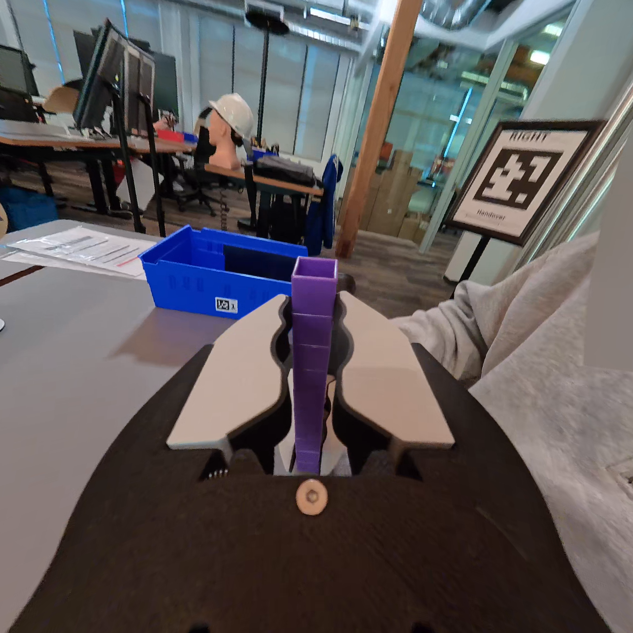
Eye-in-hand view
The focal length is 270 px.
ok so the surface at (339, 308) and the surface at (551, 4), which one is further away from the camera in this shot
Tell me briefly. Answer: The surface at (551, 4).
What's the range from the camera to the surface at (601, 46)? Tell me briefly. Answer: Depth: 2.02 m.
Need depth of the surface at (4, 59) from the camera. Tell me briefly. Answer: Around 2.16 m.
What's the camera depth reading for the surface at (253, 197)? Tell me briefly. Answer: Roughly 1.76 m from the viewpoint.
